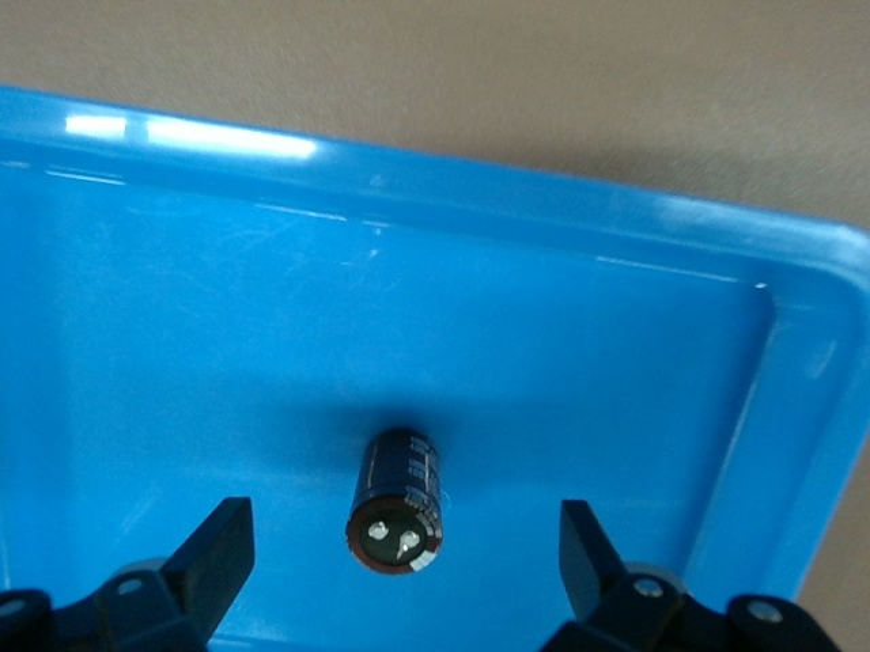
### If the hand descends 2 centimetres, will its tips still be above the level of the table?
yes

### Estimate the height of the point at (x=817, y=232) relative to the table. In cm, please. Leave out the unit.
3.4

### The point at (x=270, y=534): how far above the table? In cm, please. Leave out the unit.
0.0

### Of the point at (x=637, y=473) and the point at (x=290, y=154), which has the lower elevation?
point at (x=637, y=473)

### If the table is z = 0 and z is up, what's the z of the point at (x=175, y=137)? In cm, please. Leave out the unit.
3.6

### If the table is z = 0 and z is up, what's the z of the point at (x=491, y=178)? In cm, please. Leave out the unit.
3.2

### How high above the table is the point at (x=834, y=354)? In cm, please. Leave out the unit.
2.2

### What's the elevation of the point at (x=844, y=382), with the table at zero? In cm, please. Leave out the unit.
2.7

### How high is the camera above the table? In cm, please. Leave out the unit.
18.5

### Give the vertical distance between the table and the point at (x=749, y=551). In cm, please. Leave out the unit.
2.0

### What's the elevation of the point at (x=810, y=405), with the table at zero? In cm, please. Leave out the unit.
2.1

